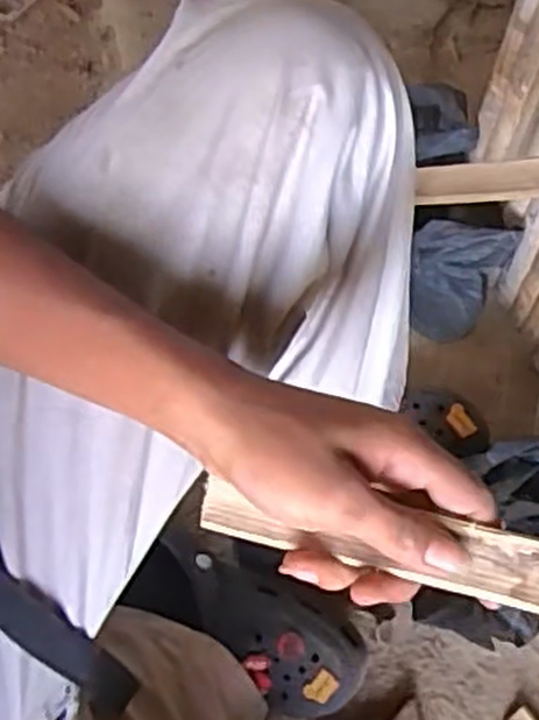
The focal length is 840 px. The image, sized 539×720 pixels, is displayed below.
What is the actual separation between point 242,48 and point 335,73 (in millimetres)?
47

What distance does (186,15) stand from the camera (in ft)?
1.379

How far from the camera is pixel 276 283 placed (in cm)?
42.8

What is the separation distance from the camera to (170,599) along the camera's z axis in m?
0.700

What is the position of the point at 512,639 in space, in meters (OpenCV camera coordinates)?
(0.208, 0.236, 0.737)

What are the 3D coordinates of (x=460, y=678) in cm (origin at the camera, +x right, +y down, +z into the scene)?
(16.7, 27.6, 75.8)

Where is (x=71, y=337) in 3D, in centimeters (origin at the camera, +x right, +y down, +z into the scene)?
(-8.7, -1.1, 37.3)

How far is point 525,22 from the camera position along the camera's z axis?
0.639 metres

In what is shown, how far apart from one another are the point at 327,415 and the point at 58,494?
17.1 cm

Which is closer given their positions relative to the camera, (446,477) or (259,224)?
(446,477)

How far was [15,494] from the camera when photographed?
1.495ft

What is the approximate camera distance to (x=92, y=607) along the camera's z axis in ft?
1.538

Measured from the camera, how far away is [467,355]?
2.824 feet

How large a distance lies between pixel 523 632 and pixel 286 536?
438 millimetres

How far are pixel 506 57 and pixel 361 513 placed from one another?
490mm

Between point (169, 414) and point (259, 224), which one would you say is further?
point (259, 224)

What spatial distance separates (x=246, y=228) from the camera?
16.09 inches

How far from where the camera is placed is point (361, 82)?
402mm

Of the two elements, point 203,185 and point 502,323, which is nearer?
point 203,185

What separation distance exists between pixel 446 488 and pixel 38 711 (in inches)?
10.23

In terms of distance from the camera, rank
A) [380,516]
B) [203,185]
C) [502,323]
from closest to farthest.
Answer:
[380,516] → [203,185] → [502,323]

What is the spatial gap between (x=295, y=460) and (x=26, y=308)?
0.140 m

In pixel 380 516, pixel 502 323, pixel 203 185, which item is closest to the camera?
pixel 380 516
